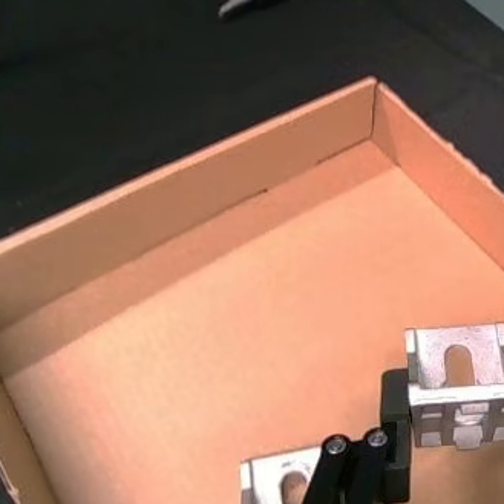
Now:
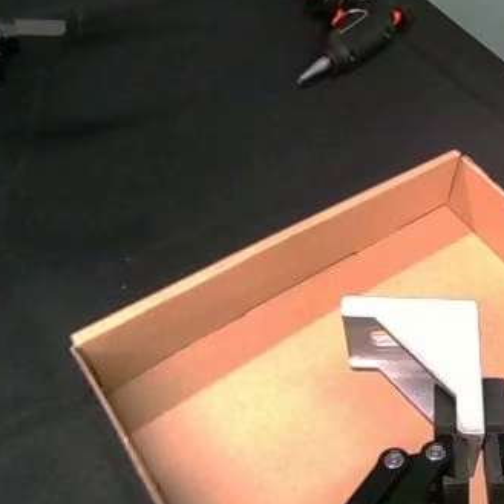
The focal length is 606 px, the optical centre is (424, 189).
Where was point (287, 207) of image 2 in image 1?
[197, 145]
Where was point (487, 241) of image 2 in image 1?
[412, 175]
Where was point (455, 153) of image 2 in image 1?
[371, 80]
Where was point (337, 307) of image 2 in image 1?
[241, 245]
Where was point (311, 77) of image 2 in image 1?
[233, 9]
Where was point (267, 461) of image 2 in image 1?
[149, 407]
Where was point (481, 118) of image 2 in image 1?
[420, 49]
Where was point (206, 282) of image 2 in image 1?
[79, 220]
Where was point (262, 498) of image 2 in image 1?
[141, 444]
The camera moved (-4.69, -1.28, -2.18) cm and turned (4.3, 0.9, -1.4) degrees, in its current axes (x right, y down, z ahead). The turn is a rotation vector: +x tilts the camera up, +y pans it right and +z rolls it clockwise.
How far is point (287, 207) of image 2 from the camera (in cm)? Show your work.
Same point in image 1: (197, 145)
Lens distortion: small
Corrected for the turn = (197, 145) rotated by (-4.3, -0.9, 1.4) degrees = (187, 185)
Shift in x = 187 - 287 = -100 px
Pixels from centre = 187 - 424 = -237 px
Depth = (focal length · move right - pixels from centre · move ahead) / shift = (606 · (-4.69) - (-237) · (-2.18)) / (-100) = (-2842.14 - 516.66) / (-100) = -3358.8 / (-100) = 33.6 cm
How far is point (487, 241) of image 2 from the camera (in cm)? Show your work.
Same point in image 1: (412, 175)
Lens distortion: small
Corrected for the turn = (412, 175) rotated by (-4.3, -0.9, 1.4) degrees = (402, 220)
Shift in x = 402 - 487 = -85 px
Pixels from centre = 402 - 424 = -22 px
Depth = (focal length · move right - pixels from centre · move ahead) / shift = (606 · (-4.69) - (-22) · (-2.18)) / (-85) = (-2842.14 - 47.96) / (-85) = -2890.1 / (-85) = 34.0 cm
